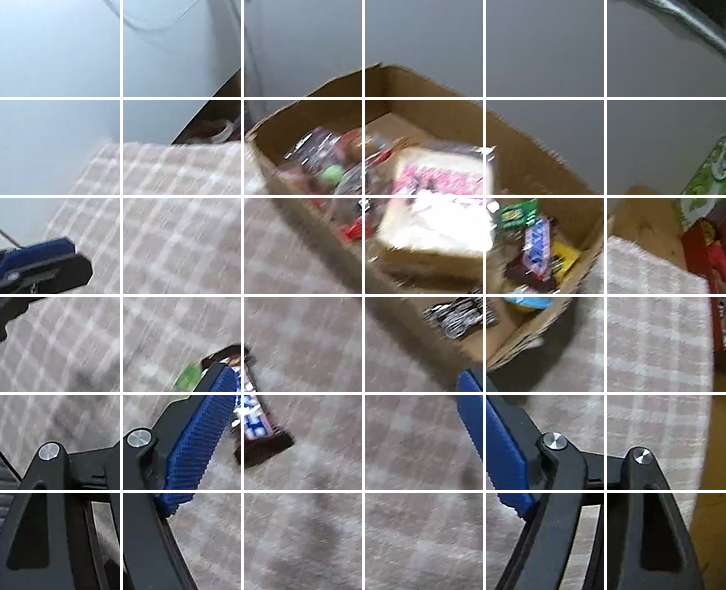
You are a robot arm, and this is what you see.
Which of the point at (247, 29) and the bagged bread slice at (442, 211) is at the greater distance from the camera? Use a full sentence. For the point at (247, 29) versus the bagged bread slice at (442, 211), the deeper object is the point at (247, 29).
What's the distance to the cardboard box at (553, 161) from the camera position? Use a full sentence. The cardboard box at (553, 161) lies at roughly 22.3 centimetres from the camera.
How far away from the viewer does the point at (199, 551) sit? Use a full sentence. The point at (199, 551) lies at roughly 17.4 centimetres from the camera.
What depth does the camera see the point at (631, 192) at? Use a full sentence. In camera coordinates, the point at (631, 192) has a depth of 60.0 centimetres.
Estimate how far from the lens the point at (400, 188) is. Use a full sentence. Judging by eye, the point at (400, 188) is 24.0 centimetres from the camera.
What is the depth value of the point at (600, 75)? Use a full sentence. Relative to the camera, the point at (600, 75) sits at a depth of 41.6 centimetres.
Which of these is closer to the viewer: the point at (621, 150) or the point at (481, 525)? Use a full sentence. In this photo, of the point at (621, 150) and the point at (481, 525), the one closer to the camera is the point at (481, 525).
